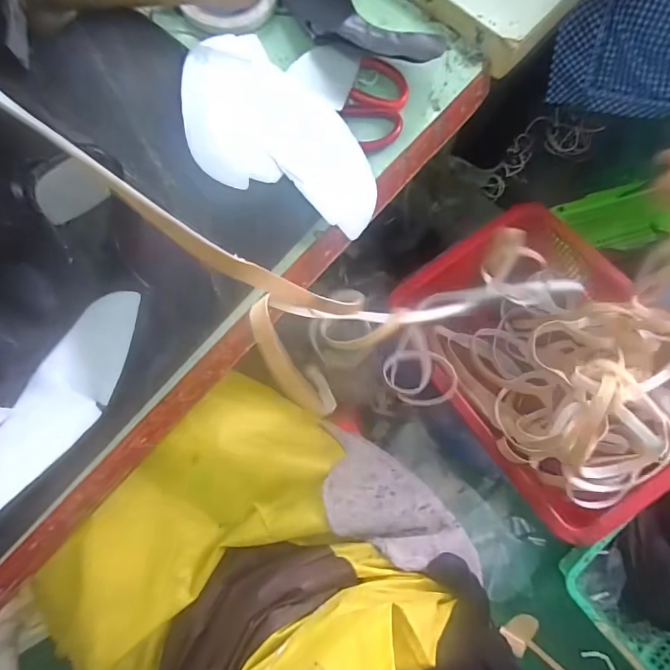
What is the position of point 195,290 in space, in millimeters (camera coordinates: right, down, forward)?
(-109, -35, 316)

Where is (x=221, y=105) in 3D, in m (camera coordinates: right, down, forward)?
(-0.101, -0.204, 0.358)

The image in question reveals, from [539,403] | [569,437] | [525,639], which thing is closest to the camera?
[569,437]

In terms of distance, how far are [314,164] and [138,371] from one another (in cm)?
22.4

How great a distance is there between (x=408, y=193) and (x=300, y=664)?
89.7 cm

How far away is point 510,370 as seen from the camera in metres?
0.626

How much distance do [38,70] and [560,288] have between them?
2.132 feet

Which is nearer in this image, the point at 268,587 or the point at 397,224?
the point at 268,587

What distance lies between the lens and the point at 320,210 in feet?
1.125

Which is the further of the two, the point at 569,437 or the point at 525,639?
the point at 525,639

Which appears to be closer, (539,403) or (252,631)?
(252,631)

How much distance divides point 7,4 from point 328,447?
0.492 metres

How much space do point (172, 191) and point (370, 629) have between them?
347mm

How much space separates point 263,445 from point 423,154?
1.075ft

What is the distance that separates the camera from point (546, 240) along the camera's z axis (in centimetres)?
60.5

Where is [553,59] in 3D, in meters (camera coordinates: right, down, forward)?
(0.361, -0.456, 0.667)

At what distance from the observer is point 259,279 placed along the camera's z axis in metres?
0.240

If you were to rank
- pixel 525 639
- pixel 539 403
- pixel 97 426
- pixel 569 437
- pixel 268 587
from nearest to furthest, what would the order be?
pixel 97 426 → pixel 268 587 → pixel 569 437 → pixel 539 403 → pixel 525 639

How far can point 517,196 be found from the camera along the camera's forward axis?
119.3 centimetres

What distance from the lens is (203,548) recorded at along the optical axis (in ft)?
1.203

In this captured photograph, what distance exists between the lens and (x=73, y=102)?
36.3 centimetres

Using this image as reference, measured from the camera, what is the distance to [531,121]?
123.7cm

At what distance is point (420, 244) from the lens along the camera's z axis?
106.7cm
